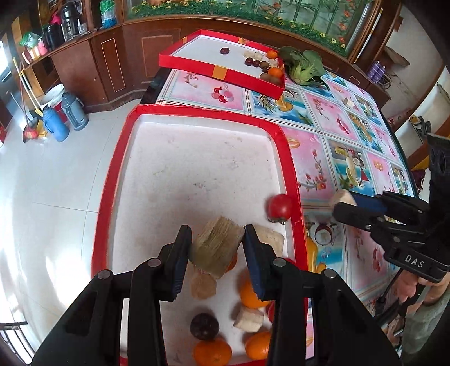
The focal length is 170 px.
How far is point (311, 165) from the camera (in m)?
0.241
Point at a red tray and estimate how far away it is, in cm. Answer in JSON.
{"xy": [289, 157], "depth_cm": 20.5}
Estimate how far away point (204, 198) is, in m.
0.185
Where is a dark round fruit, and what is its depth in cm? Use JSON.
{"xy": [204, 326], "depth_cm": 11.1}
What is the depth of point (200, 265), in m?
0.097
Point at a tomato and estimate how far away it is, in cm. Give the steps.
Position in the image: (279, 207)
Edge pixels: (278, 222), (280, 193)
Apparent size = √((280 - 278)² + (222 - 193)²) = 29 px
Actual size ≈ 3.1 cm
Distance = focal length × actual size / apparent size = 170 × 3.1 / 29 = 18.2 cm
